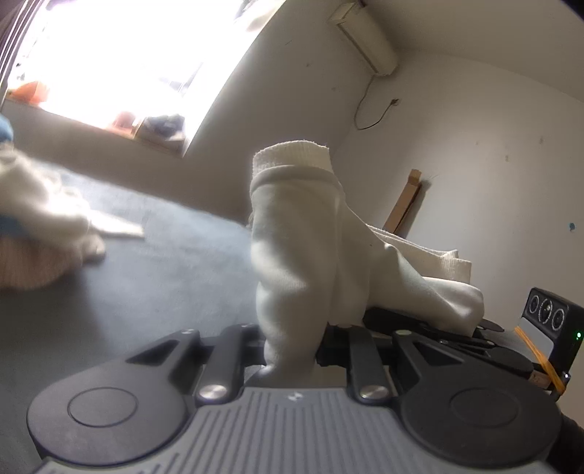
Work out how much farther point (199, 152) lies from the camera than the grey bed @ (164, 263) does. Measure in m. Number only.

1.18

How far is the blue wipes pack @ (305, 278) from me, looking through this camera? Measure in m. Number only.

no blue wipes pack in view

